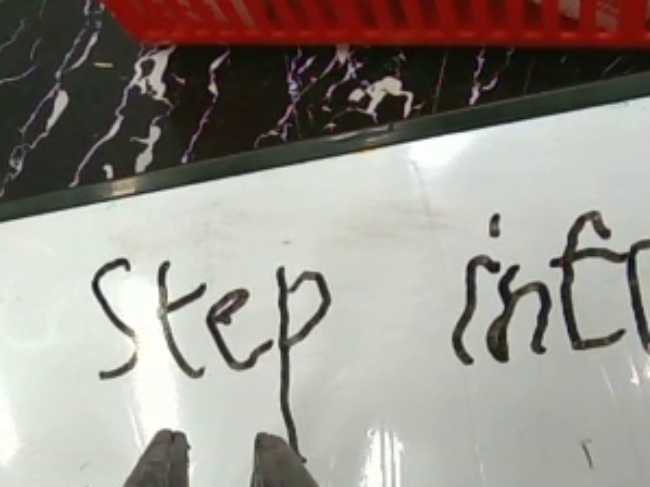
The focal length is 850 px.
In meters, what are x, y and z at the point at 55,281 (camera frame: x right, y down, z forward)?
(-0.075, 0.010, 0.232)

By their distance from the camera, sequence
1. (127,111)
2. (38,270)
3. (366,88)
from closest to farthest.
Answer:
(38,270), (366,88), (127,111)

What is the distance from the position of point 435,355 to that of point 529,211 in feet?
0.133

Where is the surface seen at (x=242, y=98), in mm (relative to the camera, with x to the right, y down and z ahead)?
(-42, -71, 433)

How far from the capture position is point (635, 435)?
20.4 cm

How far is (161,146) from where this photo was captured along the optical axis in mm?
432

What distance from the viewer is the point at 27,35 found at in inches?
20.00

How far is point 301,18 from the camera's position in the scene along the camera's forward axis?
41.4 cm

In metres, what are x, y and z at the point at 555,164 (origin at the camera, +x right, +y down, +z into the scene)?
(0.052, -0.018, 0.206)

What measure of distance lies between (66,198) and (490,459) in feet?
0.430

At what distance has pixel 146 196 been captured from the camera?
0.739 feet

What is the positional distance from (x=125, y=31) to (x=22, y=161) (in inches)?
3.73

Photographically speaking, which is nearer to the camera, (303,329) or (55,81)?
(303,329)

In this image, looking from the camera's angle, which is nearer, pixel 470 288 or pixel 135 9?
pixel 470 288

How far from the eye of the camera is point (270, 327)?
0.221 m

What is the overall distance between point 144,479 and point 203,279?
111 mm

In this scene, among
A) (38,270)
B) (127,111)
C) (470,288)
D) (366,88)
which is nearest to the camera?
(470,288)

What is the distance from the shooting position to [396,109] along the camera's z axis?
404 mm

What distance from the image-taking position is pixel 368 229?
21.5 centimetres

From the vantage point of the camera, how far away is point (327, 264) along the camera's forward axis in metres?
0.217

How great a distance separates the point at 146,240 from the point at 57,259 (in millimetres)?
27
